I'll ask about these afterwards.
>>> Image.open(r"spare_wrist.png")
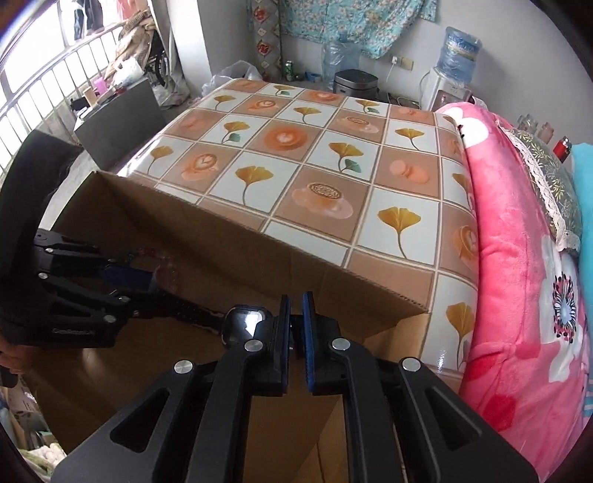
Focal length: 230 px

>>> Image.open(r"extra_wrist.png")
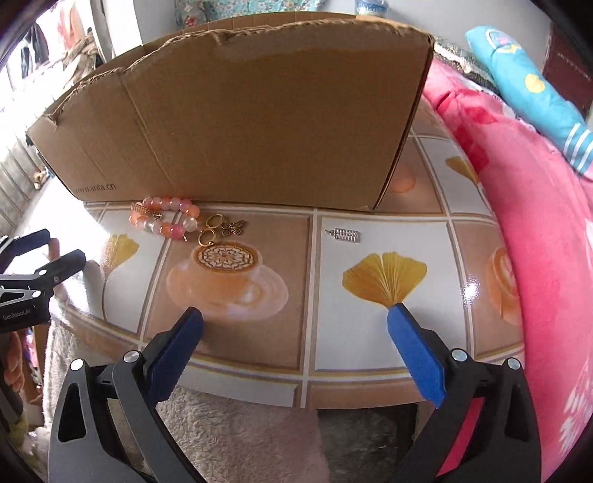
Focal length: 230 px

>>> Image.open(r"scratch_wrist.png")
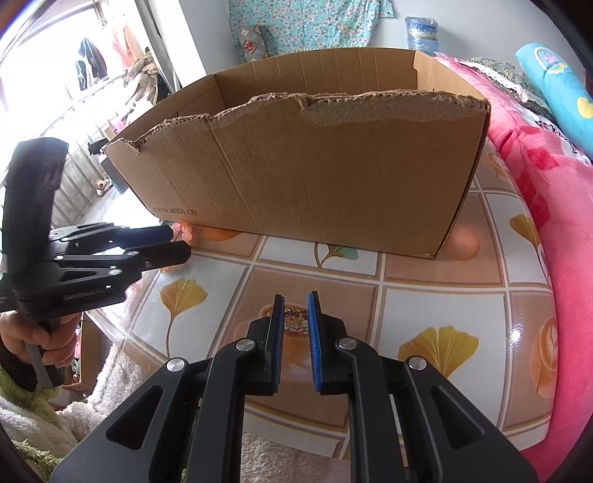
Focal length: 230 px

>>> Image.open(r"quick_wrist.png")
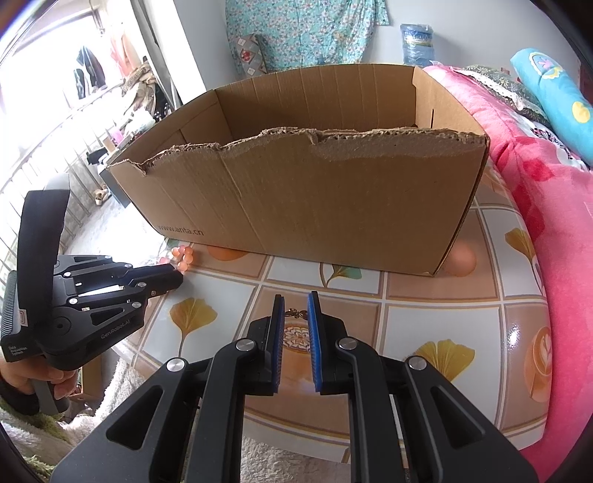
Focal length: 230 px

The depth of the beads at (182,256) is 219 millimetres.
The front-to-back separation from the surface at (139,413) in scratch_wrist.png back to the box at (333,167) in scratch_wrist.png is 66 millimetres.
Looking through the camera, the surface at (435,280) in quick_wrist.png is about 146 millimetres away.
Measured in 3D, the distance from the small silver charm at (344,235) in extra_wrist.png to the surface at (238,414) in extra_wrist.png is 119 millimetres.
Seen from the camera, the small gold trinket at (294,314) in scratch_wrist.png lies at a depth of 143 millimetres.
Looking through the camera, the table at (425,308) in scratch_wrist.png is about 123 millimetres away.
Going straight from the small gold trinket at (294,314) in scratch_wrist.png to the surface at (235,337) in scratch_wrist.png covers 43 millimetres.
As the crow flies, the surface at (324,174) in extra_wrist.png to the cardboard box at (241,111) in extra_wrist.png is 55 millimetres.
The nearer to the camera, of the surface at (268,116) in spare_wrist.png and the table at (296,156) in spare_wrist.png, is the table at (296,156) in spare_wrist.png.
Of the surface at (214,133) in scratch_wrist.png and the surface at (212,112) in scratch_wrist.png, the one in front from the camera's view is the surface at (214,133) in scratch_wrist.png.
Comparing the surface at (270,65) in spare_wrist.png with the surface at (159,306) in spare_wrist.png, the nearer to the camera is the surface at (159,306) in spare_wrist.png.
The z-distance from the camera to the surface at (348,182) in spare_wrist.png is 281 millimetres.
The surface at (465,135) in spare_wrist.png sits 321 millimetres from the camera.
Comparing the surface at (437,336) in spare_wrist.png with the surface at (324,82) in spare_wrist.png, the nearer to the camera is the surface at (437,336) in spare_wrist.png.
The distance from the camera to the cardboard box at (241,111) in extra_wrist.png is 88 millimetres.
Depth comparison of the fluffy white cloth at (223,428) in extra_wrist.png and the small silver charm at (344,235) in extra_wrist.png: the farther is the small silver charm.
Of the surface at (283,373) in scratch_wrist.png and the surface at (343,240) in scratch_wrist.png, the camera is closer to the surface at (283,373) in scratch_wrist.png.
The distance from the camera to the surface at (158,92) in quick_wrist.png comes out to 1324 millimetres.
